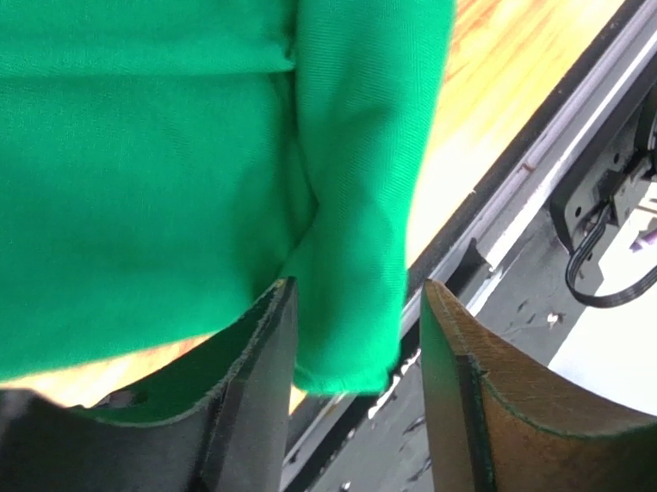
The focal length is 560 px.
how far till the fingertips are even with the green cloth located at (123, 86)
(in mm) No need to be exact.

29 millimeters.

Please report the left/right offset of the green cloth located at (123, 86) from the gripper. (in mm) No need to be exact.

Left: 57 millimeters.

